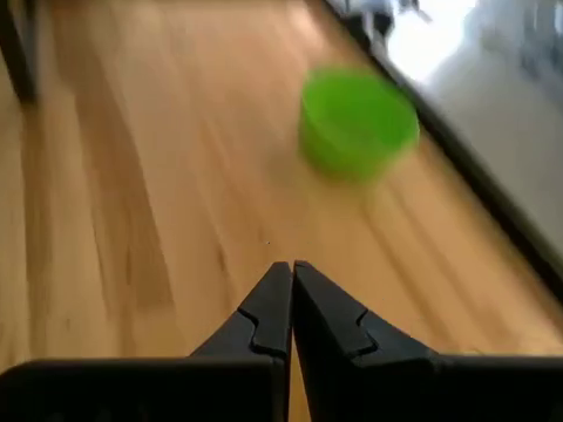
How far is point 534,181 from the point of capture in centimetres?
201.0

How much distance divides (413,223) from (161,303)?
0.774 ft

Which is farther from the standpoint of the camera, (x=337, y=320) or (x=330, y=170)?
(x=330, y=170)

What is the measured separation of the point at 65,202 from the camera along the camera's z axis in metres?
0.273

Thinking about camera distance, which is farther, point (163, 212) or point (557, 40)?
point (557, 40)

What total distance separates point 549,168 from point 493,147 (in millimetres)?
328

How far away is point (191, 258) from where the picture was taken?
0.905 feet

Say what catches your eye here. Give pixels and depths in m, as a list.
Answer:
- green bowl [357,120]: 0.420 m

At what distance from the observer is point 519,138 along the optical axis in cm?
221.4

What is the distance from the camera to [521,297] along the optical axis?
1.126 feet

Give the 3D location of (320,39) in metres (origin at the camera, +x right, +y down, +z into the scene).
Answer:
(0.053, -0.235, 0.521)

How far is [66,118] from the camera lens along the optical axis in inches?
12.58

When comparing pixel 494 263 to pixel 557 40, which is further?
pixel 557 40

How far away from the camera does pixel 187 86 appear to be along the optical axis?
0.389m

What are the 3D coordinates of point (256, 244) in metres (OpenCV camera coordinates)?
(-0.020, 0.026, 0.299)

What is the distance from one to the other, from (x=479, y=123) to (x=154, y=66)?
2.221 m

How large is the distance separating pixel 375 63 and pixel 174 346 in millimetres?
444

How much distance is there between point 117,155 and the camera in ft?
1.025
